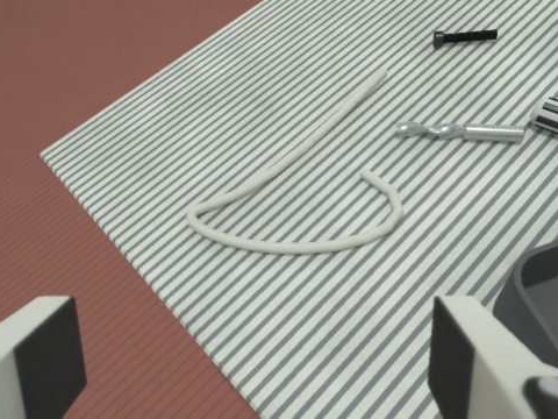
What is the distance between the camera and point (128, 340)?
1.09 m

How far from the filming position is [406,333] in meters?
0.23

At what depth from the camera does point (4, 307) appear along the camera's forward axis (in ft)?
4.00

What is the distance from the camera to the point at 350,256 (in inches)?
10.28

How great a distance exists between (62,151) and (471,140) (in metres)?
0.32

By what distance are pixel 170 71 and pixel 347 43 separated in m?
0.16

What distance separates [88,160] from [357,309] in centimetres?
24.4

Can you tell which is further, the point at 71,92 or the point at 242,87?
the point at 71,92

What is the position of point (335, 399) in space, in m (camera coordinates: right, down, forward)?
(0.028, 0.095, 0.218)

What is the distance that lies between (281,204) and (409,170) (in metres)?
0.09

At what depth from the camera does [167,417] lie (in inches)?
38.25

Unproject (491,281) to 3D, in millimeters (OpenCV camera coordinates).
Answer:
(117, 39, 236)

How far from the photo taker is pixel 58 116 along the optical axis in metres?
1.66

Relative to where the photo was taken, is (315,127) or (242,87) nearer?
(315,127)

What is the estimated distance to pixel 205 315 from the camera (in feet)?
0.84

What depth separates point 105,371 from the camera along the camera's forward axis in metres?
1.06

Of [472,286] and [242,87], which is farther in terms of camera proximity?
[242,87]
